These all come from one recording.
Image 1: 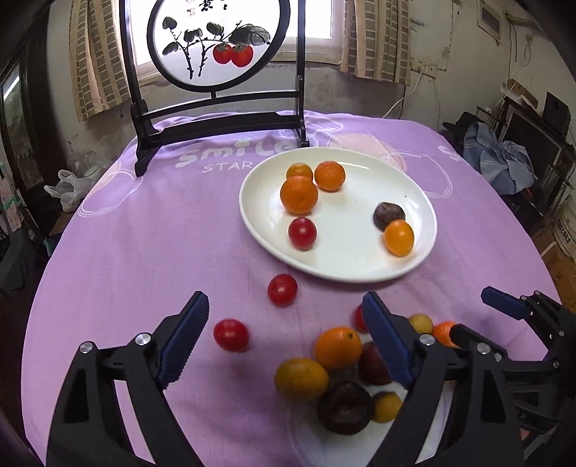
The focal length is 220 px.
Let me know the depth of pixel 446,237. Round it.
26 centimetres.
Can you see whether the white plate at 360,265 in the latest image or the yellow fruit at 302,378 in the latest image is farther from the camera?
The white plate.
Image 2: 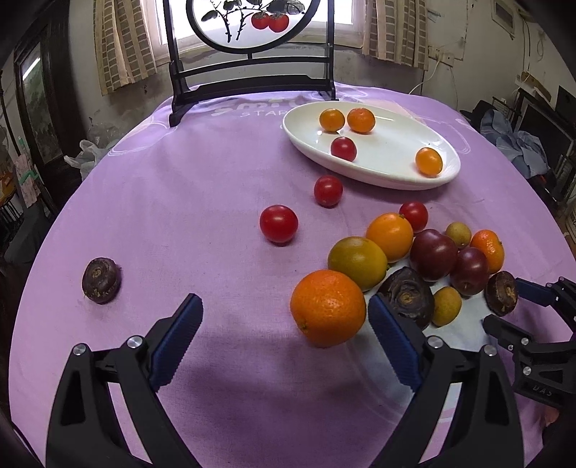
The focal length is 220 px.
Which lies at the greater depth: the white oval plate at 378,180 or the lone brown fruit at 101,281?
The white oval plate.
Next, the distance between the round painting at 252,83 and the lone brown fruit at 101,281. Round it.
47 centimetres.
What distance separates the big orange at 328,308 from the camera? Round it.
11 centimetres.
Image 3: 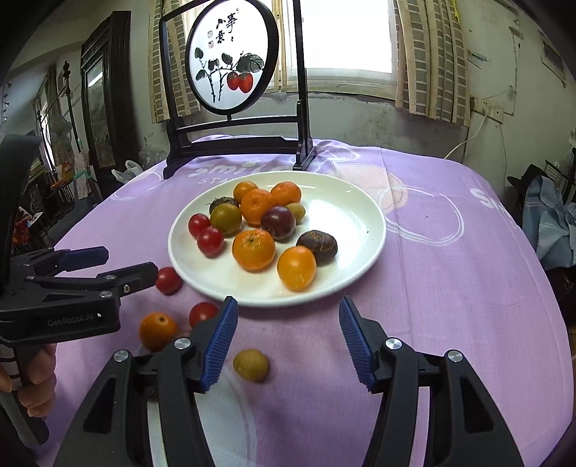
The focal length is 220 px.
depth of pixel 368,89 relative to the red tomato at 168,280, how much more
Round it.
55 centimetres.
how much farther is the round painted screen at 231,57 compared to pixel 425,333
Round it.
16 centimetres.
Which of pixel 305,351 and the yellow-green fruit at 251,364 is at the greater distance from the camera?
Pixel 305,351.
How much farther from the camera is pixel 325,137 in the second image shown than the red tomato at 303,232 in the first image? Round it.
7 centimetres.
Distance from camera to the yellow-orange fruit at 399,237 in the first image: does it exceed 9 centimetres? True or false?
True.
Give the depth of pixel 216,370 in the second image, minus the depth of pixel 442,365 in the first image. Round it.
7 centimetres.
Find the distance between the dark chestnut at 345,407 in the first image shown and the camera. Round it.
12 centimetres.
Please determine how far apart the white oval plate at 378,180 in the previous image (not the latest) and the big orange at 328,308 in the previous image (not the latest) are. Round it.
14 centimetres.
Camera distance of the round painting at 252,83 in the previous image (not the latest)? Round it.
40 centimetres.
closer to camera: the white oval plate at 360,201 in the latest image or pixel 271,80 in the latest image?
The white oval plate at 360,201 in the latest image.
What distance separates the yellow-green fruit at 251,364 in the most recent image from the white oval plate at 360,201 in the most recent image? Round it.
24 centimetres.
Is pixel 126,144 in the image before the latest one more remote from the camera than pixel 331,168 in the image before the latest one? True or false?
True.
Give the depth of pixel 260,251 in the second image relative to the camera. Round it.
18 centimetres.
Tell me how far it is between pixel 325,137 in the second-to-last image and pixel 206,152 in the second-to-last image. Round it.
17 centimetres.
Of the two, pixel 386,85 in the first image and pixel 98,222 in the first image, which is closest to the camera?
Pixel 98,222 in the first image.
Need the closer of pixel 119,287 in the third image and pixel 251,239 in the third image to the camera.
Pixel 119,287 in the third image.
